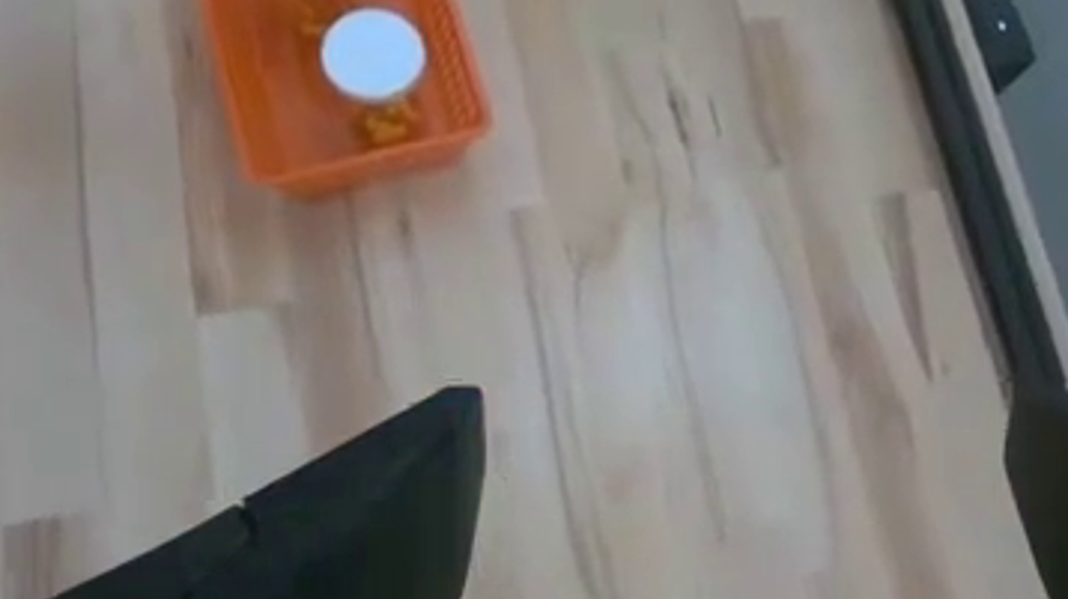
Query: Is the white cap at x=371, y=43's pixel x-coordinate less than half the image width?
Result: yes
Query: Is the orange basket at x=317, y=117 neither left of the centre nor in the exact middle of the photo?
Result: no
Query: Dragging the white cap at x=371, y=43 to the left in the image: away from the centre or toward the centre?
Result: away from the centre
